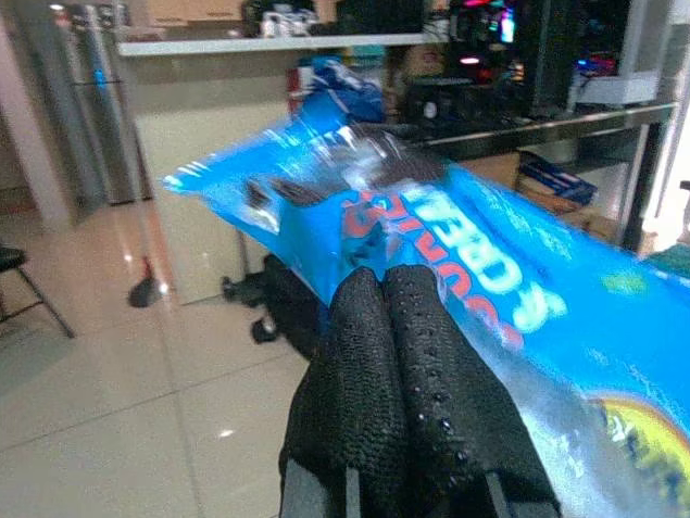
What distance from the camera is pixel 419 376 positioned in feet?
0.202

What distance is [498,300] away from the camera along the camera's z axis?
11.1 centimetres

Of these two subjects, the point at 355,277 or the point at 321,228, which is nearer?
the point at 355,277

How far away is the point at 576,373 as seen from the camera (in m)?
0.097

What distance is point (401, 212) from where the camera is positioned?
0.129 metres

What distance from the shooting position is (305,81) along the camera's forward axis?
1445 millimetres

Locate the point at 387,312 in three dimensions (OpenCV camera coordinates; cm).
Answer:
(0.8, 1.0, 7.8)

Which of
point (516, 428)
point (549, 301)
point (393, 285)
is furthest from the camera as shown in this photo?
point (549, 301)

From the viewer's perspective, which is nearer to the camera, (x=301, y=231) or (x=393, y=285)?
(x=393, y=285)

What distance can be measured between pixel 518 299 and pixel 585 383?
0.025m

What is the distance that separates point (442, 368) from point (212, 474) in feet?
3.750

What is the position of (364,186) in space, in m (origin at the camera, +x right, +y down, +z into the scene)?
(0.006, -0.023, 0.140)

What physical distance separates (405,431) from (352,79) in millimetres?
1476

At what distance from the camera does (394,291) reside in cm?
8.4

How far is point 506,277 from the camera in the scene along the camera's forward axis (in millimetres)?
117

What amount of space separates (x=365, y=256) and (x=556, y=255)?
6.7 cm

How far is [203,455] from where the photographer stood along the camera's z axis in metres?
1.073

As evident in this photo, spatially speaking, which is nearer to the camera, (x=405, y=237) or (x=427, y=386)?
(x=427, y=386)

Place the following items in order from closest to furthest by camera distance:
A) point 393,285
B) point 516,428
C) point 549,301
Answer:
point 516,428 → point 393,285 → point 549,301

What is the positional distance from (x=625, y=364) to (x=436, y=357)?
0.239 feet

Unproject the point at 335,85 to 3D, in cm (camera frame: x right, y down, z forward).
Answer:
(-3.1, -54.9, 139.6)

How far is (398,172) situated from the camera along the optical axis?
0.142 meters

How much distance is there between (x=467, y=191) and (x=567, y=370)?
0.229ft
